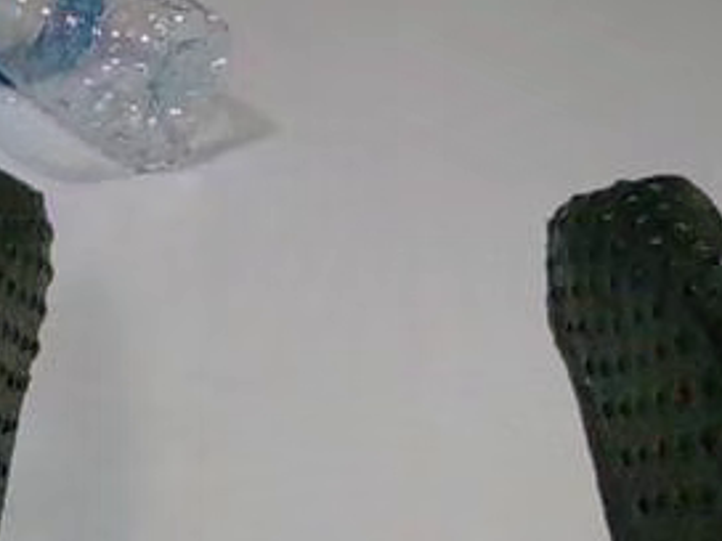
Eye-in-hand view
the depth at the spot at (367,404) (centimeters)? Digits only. 26.3
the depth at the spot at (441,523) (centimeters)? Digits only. 23.9
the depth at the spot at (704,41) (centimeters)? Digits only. 51.1
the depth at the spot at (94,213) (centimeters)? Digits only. 29.9
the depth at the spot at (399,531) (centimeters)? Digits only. 23.5
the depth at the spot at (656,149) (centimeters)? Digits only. 40.7
